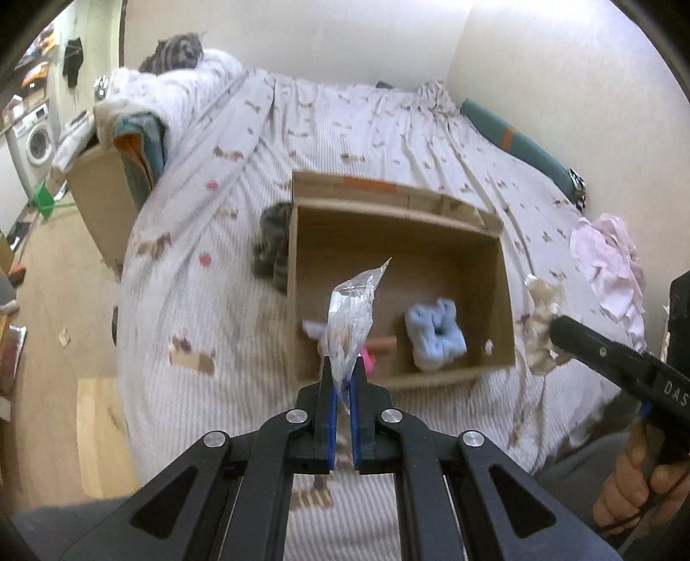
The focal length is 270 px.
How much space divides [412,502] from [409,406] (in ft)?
0.923

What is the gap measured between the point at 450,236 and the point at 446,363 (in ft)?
0.578

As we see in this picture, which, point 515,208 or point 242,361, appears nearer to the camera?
point 242,361

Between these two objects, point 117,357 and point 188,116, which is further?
point 188,116

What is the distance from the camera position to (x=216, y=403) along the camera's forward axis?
0.263 meters

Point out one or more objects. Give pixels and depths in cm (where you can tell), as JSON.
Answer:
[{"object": "clear plastic wrapper", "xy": [352, 319]}, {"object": "bed sheet", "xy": [206, 276], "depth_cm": 35.9}]

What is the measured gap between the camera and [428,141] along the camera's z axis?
0.888 m

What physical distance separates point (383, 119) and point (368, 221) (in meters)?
0.971

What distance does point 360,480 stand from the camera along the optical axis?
0.247 metres

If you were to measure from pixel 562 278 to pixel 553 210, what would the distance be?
0.426m

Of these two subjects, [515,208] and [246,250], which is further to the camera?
[515,208]

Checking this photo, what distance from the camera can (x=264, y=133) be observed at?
2.206 ft

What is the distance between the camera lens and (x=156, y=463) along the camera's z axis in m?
0.199

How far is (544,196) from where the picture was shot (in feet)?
2.636

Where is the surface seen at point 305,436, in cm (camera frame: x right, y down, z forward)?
(-1.2, 4.6, 7.6)

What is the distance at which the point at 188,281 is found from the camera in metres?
0.346

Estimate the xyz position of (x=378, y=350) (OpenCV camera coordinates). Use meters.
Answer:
(0.048, 0.074, 0.342)

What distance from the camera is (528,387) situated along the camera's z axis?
336mm
